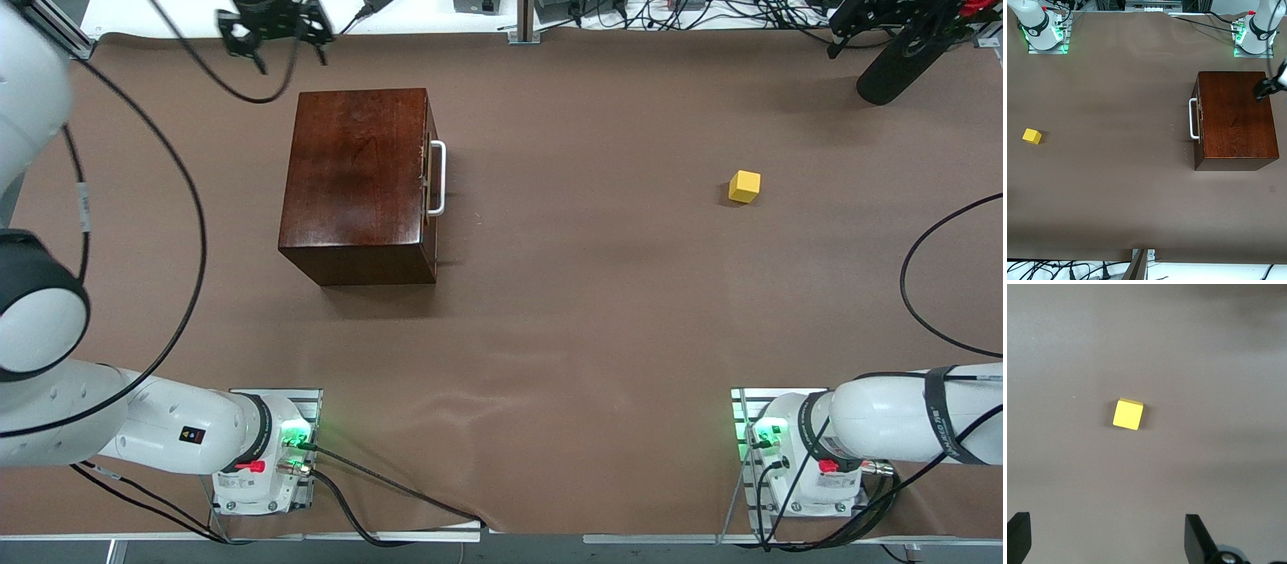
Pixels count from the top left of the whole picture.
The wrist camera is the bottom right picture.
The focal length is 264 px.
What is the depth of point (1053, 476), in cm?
59.9
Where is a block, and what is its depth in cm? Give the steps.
Position in the image: (1127, 414)
Edge pixels: (1115, 411), (1141, 417)
Apparent span = sqrt((1141 - 1115)^2 + (417 - 411)^2) = 27 px
True span ≈ 5.1 cm
Distance from the camera = focal length * true span / apparent span = 264 * 5.1 / 27 = 49.9 cm
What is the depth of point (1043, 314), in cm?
52.5
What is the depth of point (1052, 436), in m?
0.579
